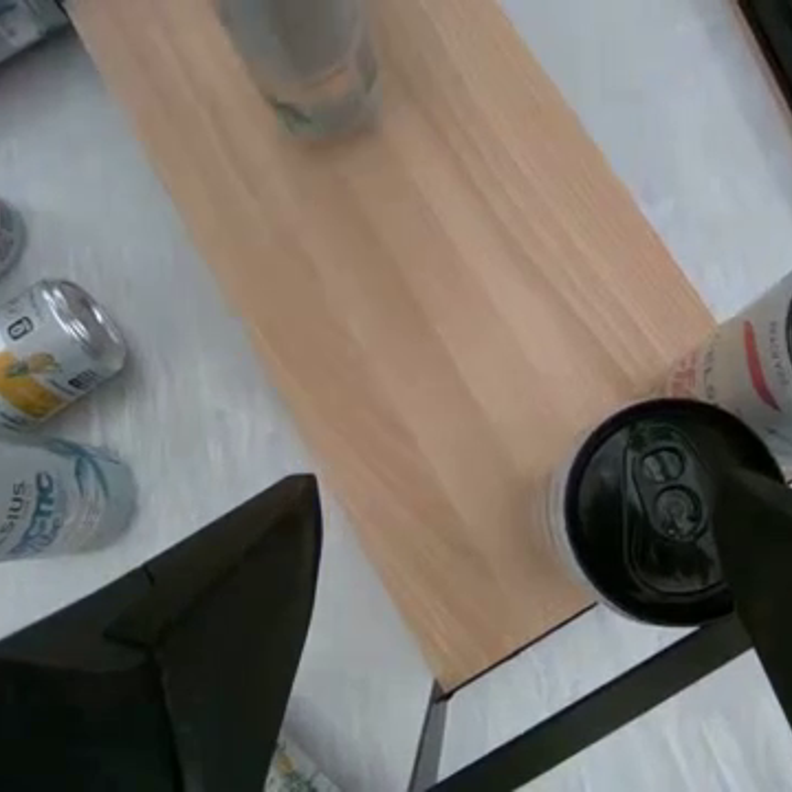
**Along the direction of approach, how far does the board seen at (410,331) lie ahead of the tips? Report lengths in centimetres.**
Around 23 centimeters

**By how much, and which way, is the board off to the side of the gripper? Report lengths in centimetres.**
Left by 3 centimeters

